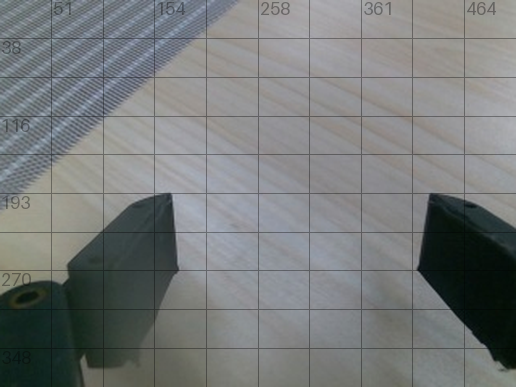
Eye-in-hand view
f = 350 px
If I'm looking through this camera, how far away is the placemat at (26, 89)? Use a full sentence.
From where the picture was taken, the placemat at (26, 89) is about 17.1 cm away.
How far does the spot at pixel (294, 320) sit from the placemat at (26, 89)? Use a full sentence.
As the crow flies, the placemat at (26, 89) to the spot at pixel (294, 320) is 16.4 cm.
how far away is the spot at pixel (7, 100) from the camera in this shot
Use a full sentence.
In this image, the depth of the spot at pixel (7, 100) is roughly 16.8 cm.
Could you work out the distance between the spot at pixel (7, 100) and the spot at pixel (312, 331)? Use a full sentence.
The direct distance between the spot at pixel (7, 100) and the spot at pixel (312, 331) works out to 17.2 cm.
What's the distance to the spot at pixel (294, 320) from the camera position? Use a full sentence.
The spot at pixel (294, 320) is at a depth of 11.5 cm.
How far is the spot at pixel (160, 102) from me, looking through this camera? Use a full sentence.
From the look of it, the spot at pixel (160, 102) is 16.3 cm from the camera.
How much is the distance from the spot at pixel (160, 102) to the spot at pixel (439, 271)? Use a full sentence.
Between the spot at pixel (160, 102) and the spot at pixel (439, 271), the distance is 13.4 cm.
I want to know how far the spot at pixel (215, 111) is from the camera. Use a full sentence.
The range from the camera to the spot at pixel (215, 111) is 15.9 cm.
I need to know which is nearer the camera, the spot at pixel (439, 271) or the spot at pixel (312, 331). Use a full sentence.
When the spot at pixel (439, 271) and the spot at pixel (312, 331) are compared by distance to the camera, the closer is the spot at pixel (439, 271).
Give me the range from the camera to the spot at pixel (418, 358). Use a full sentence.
The camera is separated from the spot at pixel (418, 358) by 10.8 cm.
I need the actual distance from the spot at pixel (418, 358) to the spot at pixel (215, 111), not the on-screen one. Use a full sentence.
The spot at pixel (418, 358) and the spot at pixel (215, 111) are 12.4 cm apart.
